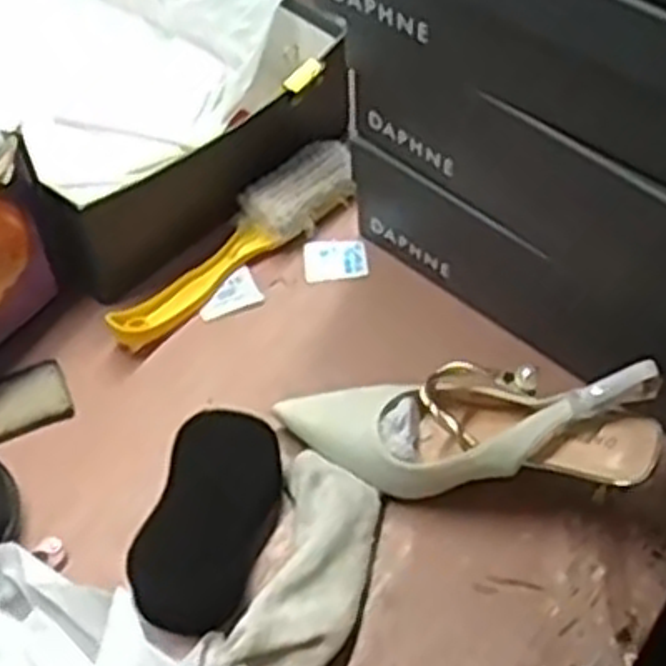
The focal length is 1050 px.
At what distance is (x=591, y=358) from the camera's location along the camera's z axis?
0.675 m

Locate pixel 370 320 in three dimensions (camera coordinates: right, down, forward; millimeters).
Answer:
(27, -9, 742)

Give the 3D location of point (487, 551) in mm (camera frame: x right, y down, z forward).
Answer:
(92, 130, 622)

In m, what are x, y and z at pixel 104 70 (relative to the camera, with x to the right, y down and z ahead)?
(-0.178, -0.204, 0.816)

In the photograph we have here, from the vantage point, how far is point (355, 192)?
2.513 ft

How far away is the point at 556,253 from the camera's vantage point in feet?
2.065

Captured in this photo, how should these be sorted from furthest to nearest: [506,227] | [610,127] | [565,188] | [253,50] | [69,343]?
[253,50]
[69,343]
[506,227]
[565,188]
[610,127]

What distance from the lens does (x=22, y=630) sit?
443mm

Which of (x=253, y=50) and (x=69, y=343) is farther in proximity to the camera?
(x=253, y=50)

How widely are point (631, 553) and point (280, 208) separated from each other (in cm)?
33.2

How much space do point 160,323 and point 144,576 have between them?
0.182 meters

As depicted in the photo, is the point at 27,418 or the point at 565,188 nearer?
the point at 565,188

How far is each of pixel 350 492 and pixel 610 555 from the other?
0.158m

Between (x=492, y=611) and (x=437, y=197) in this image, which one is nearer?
(x=492, y=611)

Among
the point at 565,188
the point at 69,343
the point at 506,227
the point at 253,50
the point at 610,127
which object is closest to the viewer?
the point at 610,127

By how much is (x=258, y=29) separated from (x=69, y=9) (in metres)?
0.152

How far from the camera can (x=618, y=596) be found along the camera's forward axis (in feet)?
1.979

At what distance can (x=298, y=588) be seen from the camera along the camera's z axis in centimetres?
59.2

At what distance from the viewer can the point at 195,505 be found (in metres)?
0.625

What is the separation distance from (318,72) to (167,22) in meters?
0.156

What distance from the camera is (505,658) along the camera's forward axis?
583 millimetres

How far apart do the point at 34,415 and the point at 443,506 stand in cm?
26.9

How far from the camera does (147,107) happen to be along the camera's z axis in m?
0.822
